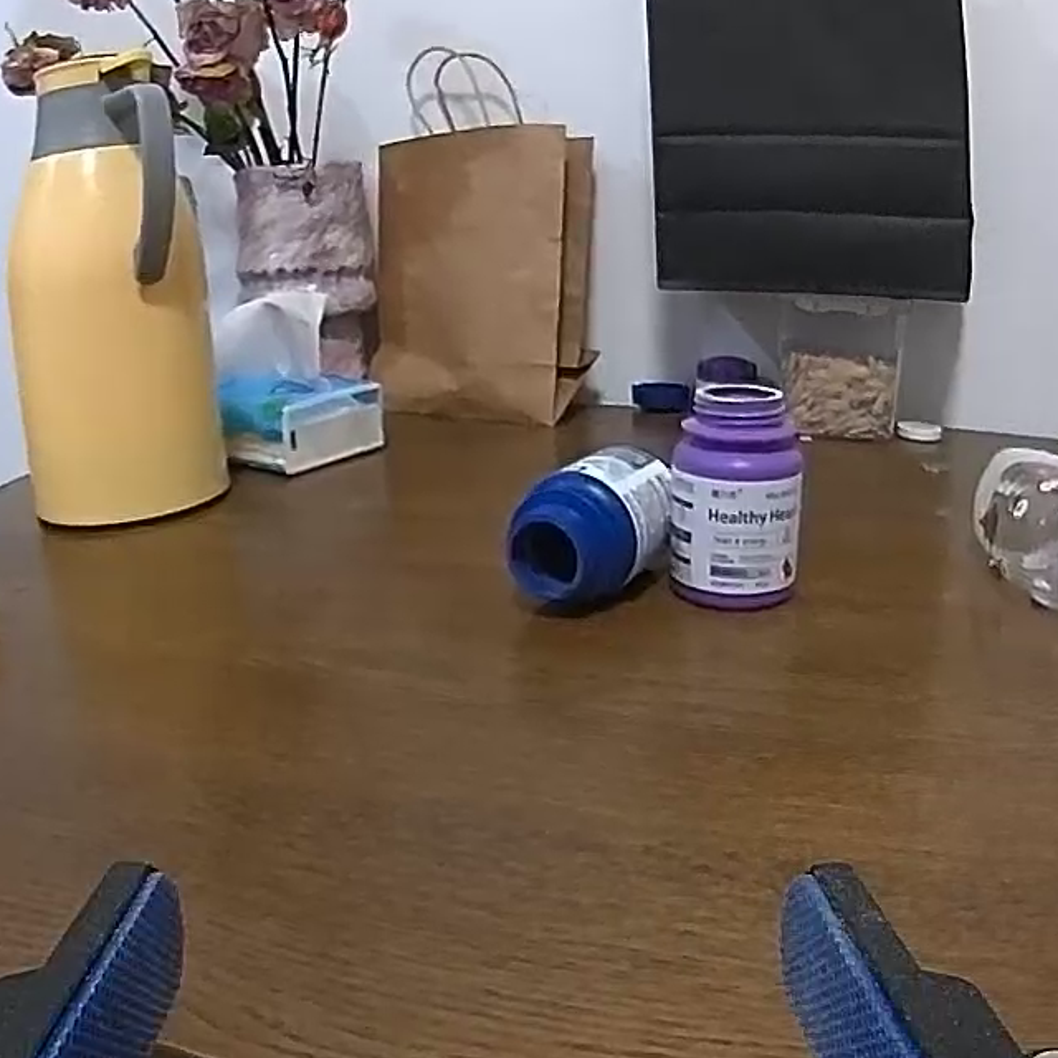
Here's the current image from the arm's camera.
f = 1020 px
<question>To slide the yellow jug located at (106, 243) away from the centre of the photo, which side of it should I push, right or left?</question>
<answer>right</answer>
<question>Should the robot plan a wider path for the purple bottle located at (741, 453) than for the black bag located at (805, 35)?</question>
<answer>no</answer>
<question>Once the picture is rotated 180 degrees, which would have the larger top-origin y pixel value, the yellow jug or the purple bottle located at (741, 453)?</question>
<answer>the yellow jug</answer>
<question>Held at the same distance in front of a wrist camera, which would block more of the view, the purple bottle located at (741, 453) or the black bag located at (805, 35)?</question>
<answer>the black bag</answer>
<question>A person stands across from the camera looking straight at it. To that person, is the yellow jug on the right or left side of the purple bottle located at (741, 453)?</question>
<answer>right</answer>
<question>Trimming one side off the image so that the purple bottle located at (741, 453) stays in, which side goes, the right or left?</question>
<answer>left</answer>
